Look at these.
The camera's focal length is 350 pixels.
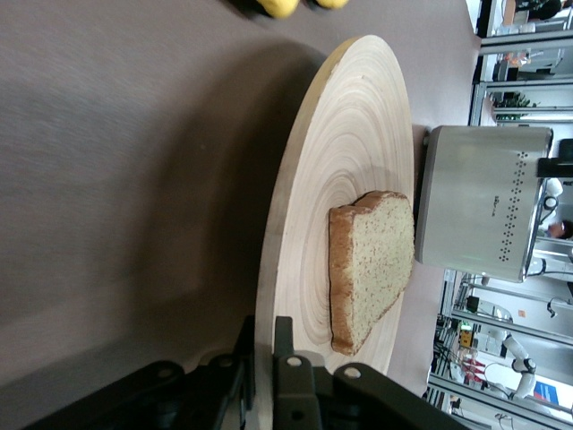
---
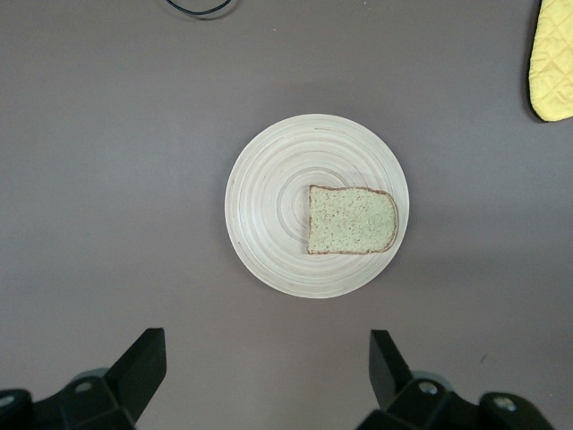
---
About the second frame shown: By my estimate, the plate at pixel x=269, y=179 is 59 centimetres from the camera.
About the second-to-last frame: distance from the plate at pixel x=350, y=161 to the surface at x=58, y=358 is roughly 20 centimetres
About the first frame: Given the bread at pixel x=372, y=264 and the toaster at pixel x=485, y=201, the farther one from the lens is the toaster.
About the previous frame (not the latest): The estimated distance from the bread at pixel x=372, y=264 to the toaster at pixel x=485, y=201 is 36 centimetres.
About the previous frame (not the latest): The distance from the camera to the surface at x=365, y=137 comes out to 26 centimetres.
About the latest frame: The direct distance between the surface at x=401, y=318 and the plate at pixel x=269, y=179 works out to 34 centimetres.
